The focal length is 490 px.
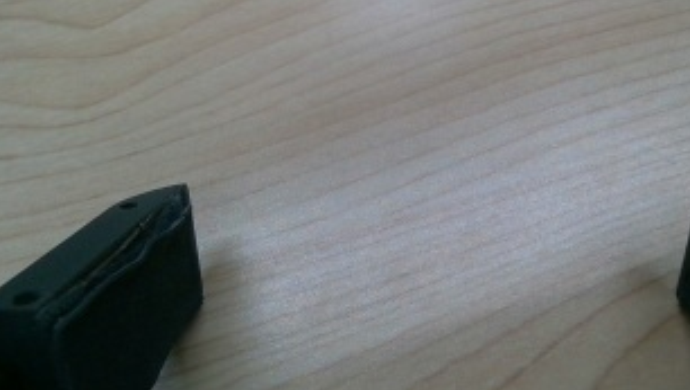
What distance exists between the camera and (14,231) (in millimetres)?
110

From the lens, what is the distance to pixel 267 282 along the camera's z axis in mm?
101

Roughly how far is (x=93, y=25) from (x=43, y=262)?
0.09 meters

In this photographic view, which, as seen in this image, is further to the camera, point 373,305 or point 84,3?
point 84,3

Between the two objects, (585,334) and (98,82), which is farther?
(98,82)

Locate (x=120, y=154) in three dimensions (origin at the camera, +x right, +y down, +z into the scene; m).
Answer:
(-0.051, -0.009, 0.116)

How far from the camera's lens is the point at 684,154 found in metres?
0.10

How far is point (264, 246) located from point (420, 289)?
33 mm

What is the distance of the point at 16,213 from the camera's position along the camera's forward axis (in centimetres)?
11.2

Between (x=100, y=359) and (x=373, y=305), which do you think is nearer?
(x=100, y=359)

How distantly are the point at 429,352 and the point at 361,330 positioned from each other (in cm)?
1.4

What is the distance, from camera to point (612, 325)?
90mm

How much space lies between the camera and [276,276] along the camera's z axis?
101mm

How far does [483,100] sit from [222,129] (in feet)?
0.20

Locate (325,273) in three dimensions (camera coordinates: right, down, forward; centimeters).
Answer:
(-0.4, 1.6, 10.0)

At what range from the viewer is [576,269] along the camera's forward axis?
0.10 m

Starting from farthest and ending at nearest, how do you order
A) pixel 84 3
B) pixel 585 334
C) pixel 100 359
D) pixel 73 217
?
pixel 84 3 > pixel 73 217 > pixel 585 334 > pixel 100 359

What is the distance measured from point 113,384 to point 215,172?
5.4 centimetres

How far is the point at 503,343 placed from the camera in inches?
3.58

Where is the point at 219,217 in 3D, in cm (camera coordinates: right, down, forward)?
(-2.6, 0.5, 10.7)

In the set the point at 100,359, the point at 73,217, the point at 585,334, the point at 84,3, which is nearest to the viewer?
the point at 100,359

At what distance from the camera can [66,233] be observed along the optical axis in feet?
0.36
